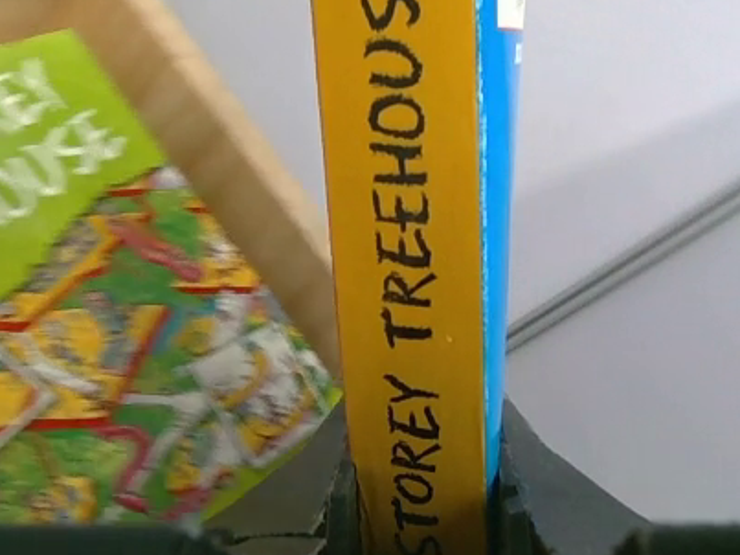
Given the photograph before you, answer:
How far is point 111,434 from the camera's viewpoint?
0.193m

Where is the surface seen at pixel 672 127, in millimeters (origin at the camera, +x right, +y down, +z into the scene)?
(323, -161, 737)

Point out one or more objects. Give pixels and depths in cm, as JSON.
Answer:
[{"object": "green Treehouse book", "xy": [28, 311], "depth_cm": 19.5}]

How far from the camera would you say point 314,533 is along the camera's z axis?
7.1 centimetres

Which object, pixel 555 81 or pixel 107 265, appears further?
pixel 555 81

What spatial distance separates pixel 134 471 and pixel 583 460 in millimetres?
880

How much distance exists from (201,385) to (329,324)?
61 millimetres

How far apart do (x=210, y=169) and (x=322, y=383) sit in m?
0.088

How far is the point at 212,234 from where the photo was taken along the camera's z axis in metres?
0.244

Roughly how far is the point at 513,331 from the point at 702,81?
50.1 centimetres

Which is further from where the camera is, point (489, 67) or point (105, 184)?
point (105, 184)

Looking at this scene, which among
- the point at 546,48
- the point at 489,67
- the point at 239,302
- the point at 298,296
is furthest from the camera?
the point at 546,48

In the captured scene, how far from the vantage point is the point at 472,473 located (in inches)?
3.54

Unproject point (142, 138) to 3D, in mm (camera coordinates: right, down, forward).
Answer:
(-74, -45, 244)

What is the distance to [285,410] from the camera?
23.0 cm

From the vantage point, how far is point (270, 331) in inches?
9.48

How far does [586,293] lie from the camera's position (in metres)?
1.007

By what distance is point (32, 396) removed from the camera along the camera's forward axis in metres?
0.186
